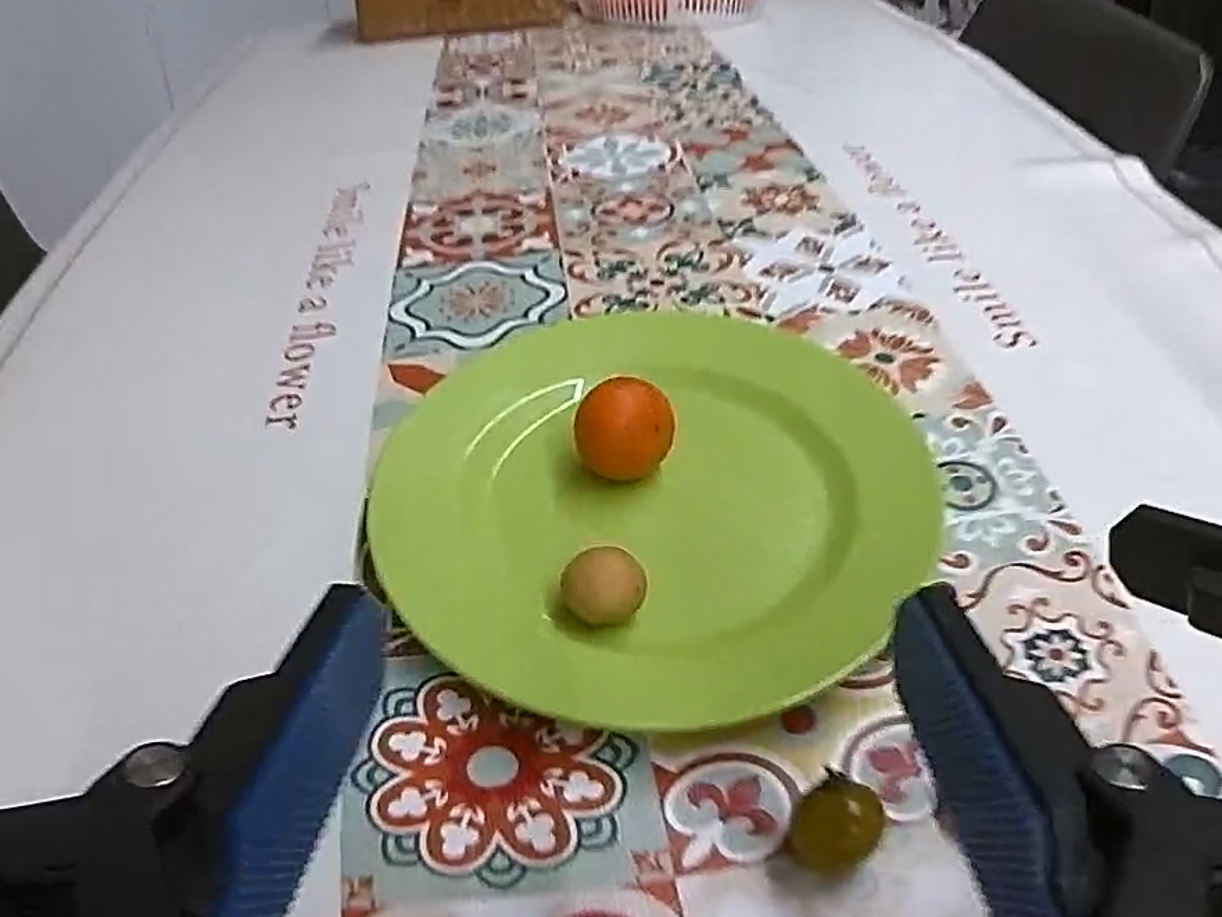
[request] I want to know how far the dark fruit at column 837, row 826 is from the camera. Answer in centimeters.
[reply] Relative to the camera, the dark fruit at column 837, row 826 sits at a depth of 20.8 cm.
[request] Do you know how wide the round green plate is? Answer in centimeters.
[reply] The physical width of the round green plate comes out to 21.3 cm.
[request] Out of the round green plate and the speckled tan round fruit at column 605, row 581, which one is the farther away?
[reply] In terms of distance to the camera, between the round green plate and the speckled tan round fruit at column 605, row 581 the larger belongs to the round green plate.
